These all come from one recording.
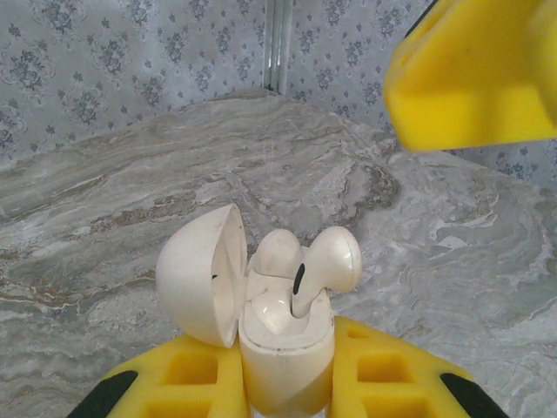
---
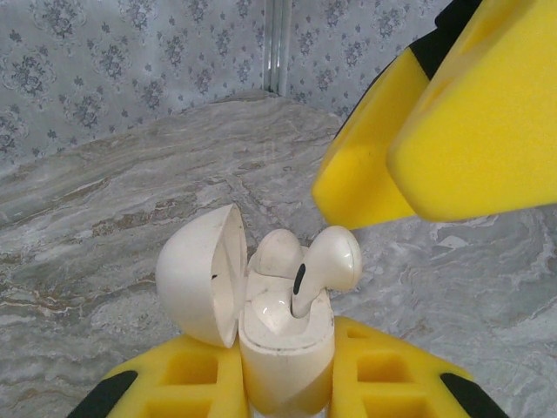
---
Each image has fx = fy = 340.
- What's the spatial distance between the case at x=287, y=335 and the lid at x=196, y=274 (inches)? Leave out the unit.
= 0.8
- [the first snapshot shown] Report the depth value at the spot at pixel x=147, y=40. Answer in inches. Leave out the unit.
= 21.6
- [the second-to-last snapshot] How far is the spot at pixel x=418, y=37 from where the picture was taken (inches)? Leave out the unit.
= 3.2
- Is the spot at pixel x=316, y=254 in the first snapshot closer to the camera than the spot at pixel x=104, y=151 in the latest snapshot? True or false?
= True.
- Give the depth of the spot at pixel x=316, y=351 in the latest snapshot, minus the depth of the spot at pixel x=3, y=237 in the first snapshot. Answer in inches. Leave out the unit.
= -10.8
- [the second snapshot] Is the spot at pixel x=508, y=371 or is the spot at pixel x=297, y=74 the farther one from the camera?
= spot at pixel x=297, y=74
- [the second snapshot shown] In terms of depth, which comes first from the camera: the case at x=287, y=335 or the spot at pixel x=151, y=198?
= case at x=287, y=335
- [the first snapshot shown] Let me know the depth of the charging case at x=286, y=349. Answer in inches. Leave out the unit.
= 2.5
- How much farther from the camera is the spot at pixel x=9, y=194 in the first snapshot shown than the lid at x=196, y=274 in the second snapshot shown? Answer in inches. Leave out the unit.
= 12.9
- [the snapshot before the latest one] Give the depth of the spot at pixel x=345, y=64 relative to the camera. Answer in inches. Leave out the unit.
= 27.6
